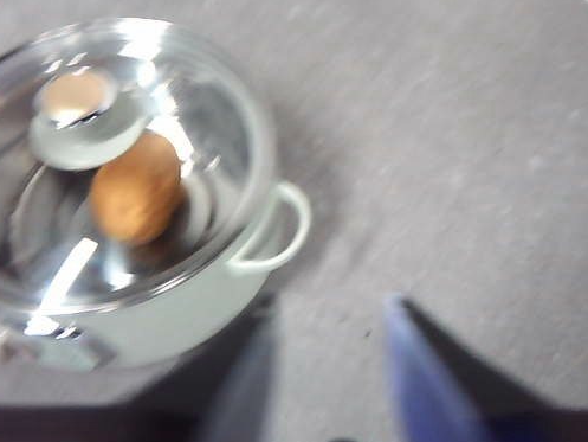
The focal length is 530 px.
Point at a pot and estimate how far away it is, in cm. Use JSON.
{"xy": [172, 315], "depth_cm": 36.3}
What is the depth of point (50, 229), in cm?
45.1
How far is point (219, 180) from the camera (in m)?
0.454
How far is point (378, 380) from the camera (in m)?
0.440
